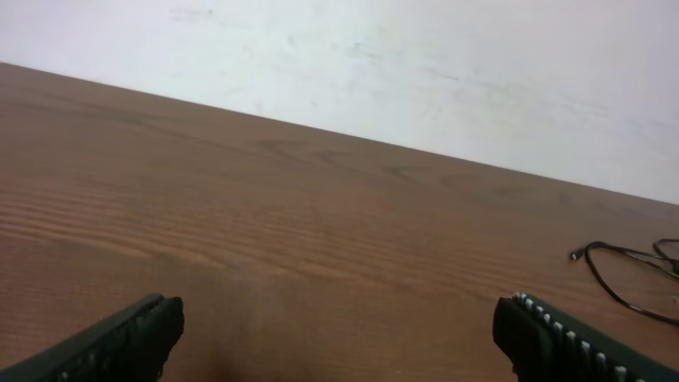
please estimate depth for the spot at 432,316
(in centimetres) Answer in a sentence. Measured from the camera, the spot at 432,316 is 31.6 centimetres away.
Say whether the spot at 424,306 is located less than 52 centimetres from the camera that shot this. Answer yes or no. Yes.
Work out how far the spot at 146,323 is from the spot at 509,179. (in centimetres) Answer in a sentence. The 3D distance between the spot at 146,323 and the spot at 509,179 comes to 65.9 centimetres.
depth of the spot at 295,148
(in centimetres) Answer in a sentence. The estimated depth of the spot at 295,148 from the camera is 53.0 centimetres.
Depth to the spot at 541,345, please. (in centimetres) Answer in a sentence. The depth of the spot at 541,345 is 8.0 centimetres.
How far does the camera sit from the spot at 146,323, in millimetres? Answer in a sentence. The spot at 146,323 has a depth from the camera of 83 millimetres.
